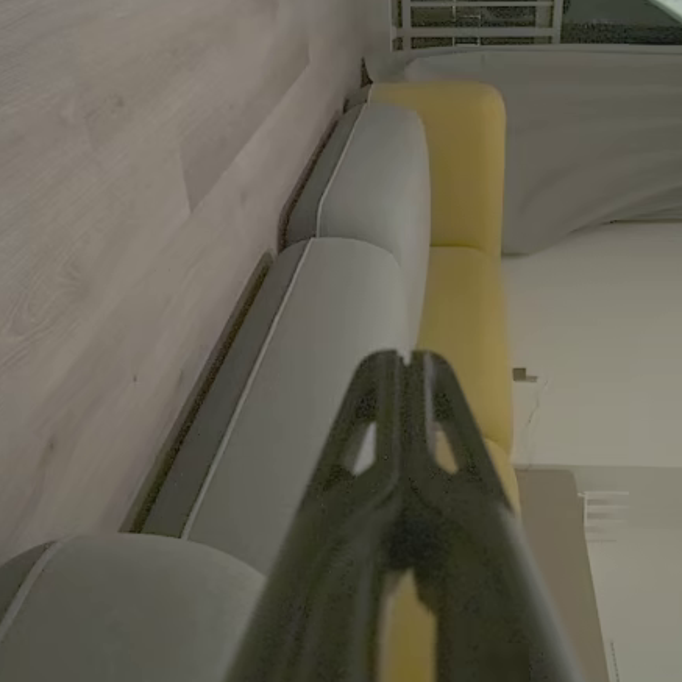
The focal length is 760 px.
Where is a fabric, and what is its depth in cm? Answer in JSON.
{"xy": [640, 124], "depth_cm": 381.7}
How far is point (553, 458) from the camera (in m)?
2.566
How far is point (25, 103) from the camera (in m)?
0.871
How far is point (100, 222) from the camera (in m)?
1.060
